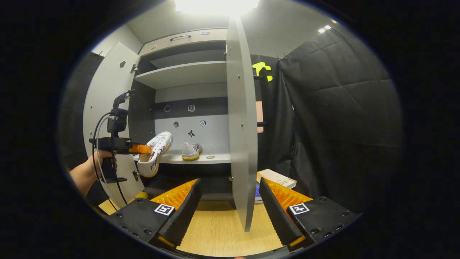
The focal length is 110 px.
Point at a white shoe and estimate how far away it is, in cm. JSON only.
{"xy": [192, 149], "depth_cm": 41.0}
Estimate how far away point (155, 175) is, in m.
0.54
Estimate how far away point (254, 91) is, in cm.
15.3
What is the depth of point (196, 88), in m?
0.64
